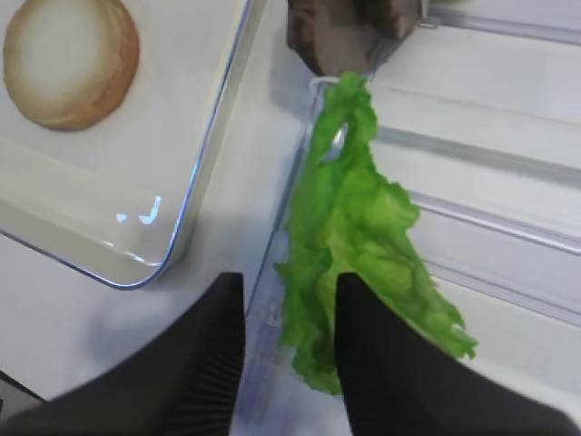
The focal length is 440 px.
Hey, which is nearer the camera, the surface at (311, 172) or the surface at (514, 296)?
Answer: Comparing the surface at (311, 172) and the surface at (514, 296), the smaller distance from the camera belongs to the surface at (311, 172).
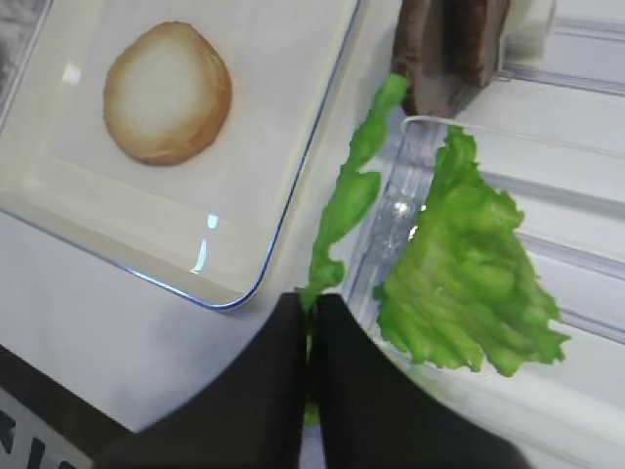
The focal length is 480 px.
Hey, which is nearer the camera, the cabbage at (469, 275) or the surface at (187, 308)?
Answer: Comparing the cabbage at (469, 275) and the surface at (187, 308), the smaller distance from the camera belongs to the cabbage at (469, 275).
